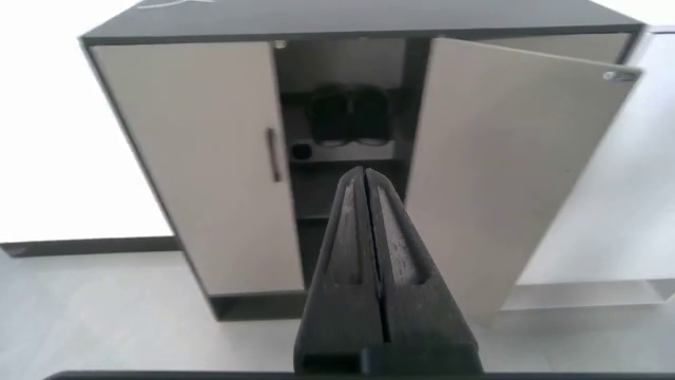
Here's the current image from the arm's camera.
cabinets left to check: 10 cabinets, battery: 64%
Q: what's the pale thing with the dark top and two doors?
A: a cabinet
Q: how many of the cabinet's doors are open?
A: just one
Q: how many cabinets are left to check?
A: 10 cabinets
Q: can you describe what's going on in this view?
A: a closed gripper points toward a light-coloured cabinet with a dark top and frame. its right door is swung open, showing shelves with a pair of dark items that look like slippers, while the left door is shut. the floor is pale grey and the areas either side are bright white.
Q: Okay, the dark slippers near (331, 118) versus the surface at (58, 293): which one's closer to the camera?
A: The dark slippers near (331, 118)
